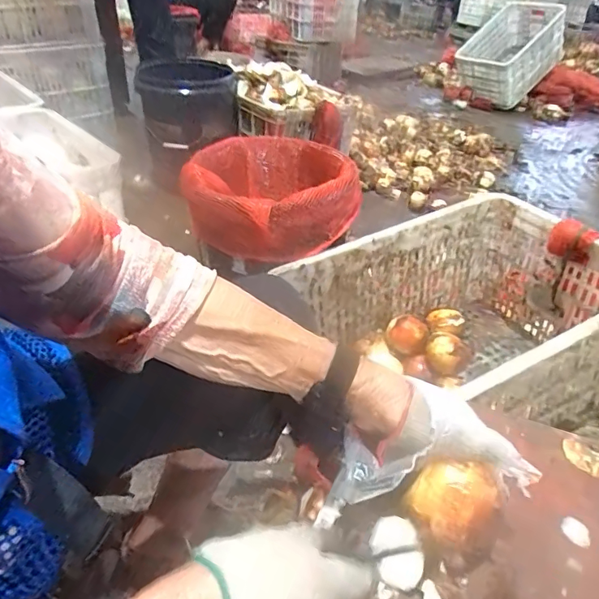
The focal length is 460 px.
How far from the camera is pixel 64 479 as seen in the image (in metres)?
0.322

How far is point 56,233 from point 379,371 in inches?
9.66

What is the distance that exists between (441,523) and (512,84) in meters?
2.744

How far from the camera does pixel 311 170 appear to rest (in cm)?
92.7

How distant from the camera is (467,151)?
6.698 feet

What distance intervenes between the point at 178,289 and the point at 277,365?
94mm

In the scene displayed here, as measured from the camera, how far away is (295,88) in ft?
5.184

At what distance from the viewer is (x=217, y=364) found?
34.7 cm

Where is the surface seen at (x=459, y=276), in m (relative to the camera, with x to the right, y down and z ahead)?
(0.347, -0.050, 1.000)

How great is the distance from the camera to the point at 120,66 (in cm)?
215.2

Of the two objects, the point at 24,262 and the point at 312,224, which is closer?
the point at 24,262

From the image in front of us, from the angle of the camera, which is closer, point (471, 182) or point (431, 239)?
point (431, 239)

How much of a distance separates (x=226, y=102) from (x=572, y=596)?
1.468 meters

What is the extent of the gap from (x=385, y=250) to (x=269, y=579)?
0.633 metres

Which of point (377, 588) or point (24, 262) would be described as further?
point (377, 588)

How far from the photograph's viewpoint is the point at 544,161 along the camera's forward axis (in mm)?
2042

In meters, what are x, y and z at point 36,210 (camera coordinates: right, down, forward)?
(-0.146, -0.050, 0.257)

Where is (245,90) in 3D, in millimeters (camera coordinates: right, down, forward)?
(-174, -675, 1490)

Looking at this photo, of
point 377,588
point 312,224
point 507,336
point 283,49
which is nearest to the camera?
point 377,588

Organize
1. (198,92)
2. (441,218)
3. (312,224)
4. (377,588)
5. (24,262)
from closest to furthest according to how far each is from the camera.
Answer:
(24,262), (377,588), (312,224), (441,218), (198,92)

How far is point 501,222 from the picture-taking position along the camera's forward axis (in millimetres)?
909

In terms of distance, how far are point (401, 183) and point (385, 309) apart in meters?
0.914

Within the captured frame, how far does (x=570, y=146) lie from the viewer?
7.249 feet
